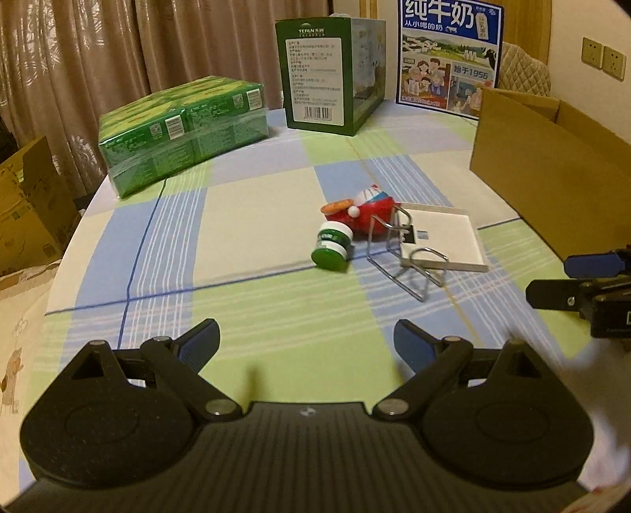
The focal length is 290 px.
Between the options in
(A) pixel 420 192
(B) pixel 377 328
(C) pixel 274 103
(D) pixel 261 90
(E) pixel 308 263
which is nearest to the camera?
(B) pixel 377 328

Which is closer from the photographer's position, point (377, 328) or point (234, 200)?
point (377, 328)

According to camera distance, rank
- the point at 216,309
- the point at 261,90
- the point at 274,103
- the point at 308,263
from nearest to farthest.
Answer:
the point at 216,309
the point at 308,263
the point at 261,90
the point at 274,103

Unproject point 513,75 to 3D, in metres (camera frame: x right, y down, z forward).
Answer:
(0.562, -0.482, 0.552)

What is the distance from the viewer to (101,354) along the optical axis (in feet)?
0.240

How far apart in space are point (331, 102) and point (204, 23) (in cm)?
108.4

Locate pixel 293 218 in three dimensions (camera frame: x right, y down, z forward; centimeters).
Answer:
(-1.6, -3.6, 31.3)

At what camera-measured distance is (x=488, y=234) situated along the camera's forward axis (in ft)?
0.919

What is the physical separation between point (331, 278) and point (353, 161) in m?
0.210

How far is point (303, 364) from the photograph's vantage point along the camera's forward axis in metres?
0.197

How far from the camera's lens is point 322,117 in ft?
1.495

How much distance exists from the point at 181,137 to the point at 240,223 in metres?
0.183

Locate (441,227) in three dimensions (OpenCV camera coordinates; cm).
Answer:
(14.0, -2.6, 28.9)

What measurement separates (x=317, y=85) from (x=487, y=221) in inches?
12.70

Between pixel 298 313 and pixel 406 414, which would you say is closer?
pixel 406 414

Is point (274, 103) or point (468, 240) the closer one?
point (468, 240)

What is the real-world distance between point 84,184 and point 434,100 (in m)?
1.664

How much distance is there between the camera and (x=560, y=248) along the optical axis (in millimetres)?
238

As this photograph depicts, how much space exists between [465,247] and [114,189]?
456 mm

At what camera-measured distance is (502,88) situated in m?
0.563

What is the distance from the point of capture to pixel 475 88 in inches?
18.99

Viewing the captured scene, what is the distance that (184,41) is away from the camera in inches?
37.76

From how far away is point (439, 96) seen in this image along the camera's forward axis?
0.535 meters
